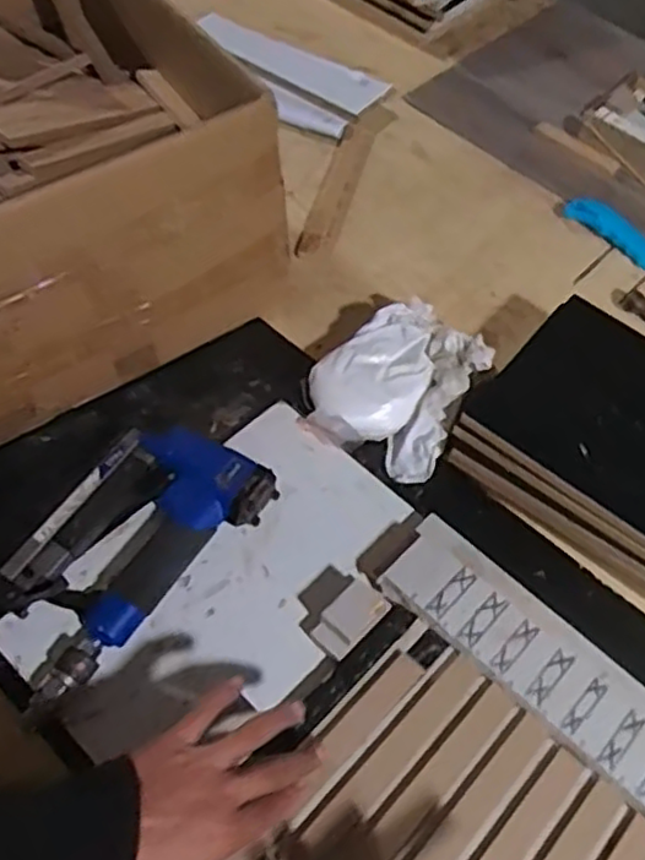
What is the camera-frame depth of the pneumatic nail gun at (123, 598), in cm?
58.8
